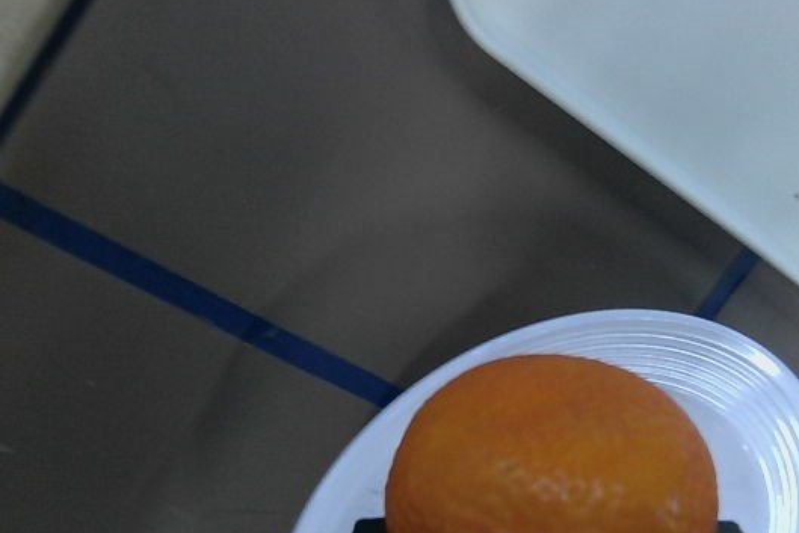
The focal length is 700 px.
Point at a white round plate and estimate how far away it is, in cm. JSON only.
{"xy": [757, 419], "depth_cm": 26.7}
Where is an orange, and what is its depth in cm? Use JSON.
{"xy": [552, 494], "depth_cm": 13.0}
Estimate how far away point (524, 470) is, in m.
0.132
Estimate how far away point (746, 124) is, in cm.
25.8
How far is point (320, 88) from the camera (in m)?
0.219
